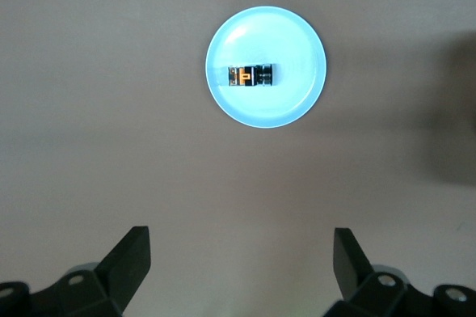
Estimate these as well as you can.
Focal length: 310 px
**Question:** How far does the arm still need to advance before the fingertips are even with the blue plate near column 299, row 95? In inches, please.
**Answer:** Approx. 13.7 in

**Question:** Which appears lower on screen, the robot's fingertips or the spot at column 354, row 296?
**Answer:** The spot at column 354, row 296

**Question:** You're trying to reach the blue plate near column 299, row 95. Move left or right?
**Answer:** Right

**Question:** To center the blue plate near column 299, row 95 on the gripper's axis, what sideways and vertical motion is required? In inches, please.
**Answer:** Right: 2.8 in / up: 3.2 in

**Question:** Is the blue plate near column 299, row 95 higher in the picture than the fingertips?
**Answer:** Yes

